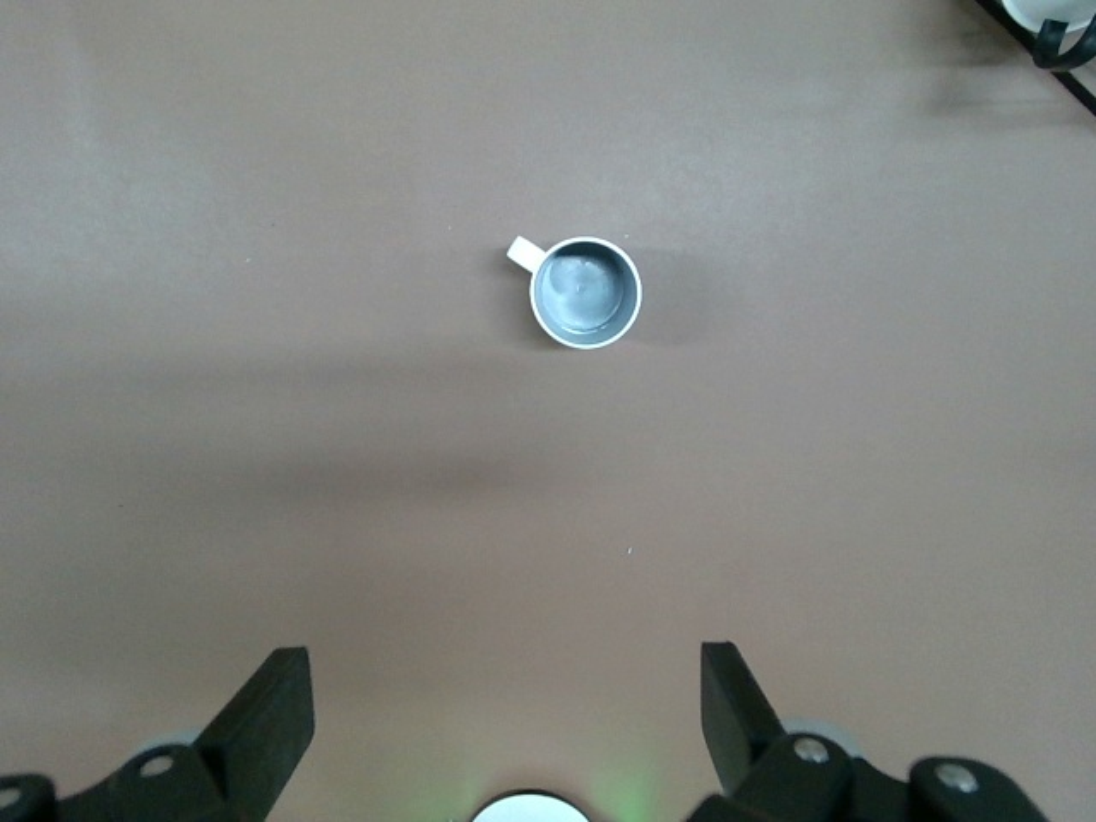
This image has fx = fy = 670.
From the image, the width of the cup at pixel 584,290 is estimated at 9.5 centimetres.
